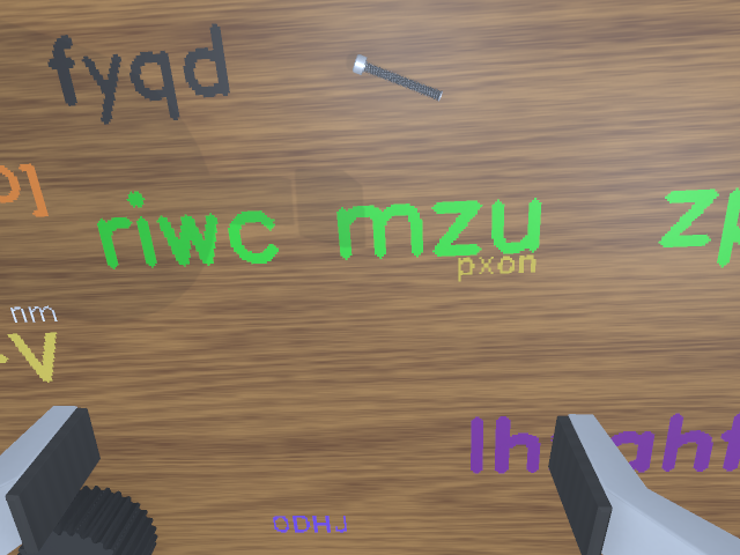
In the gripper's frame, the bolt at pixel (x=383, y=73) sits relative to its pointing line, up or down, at 0.054 m up.
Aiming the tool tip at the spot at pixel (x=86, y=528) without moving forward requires 0.093 m to the left and 0.095 m down.
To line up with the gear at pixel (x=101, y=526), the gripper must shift left.
